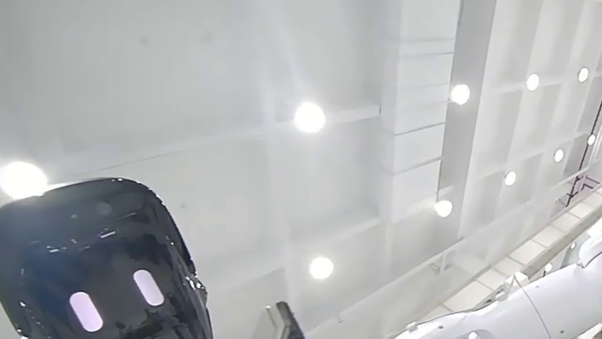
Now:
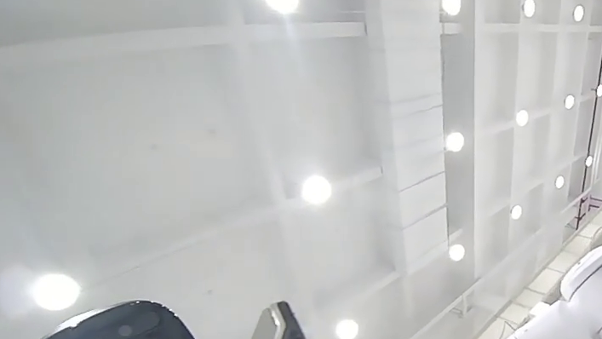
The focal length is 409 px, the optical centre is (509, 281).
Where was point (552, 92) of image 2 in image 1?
[567, 61]
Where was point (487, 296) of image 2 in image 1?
[467, 258]
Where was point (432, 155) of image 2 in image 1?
[435, 103]
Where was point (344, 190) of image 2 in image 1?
[338, 123]
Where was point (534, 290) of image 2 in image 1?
[514, 259]
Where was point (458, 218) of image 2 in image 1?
[451, 173]
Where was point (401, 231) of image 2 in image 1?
[391, 176]
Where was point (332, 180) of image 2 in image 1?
[327, 111]
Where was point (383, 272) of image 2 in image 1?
[365, 216]
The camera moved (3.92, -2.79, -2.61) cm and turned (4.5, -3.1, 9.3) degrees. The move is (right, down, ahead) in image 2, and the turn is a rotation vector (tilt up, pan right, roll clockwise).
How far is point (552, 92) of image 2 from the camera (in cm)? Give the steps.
In image 1: (567, 61)
Lens distortion: small
Without the rotation = (567, 61) rotated by (-4.5, 3.1, -9.3) degrees = (554, 91)
Parallax in x = 554 − 552 = 2 px, too small to triangulate
Estimated depth ≈ 630.6 cm
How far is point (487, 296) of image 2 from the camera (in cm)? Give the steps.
In image 1: (467, 258)
Lens distortion: small
Without the rotation = (467, 258) rotated by (-4.5, 3.1, -9.3) degrees = (489, 295)
Parallax in x = 489 − 487 = 2 px, too small to triangulate
Estimated depth ≈ 652.5 cm
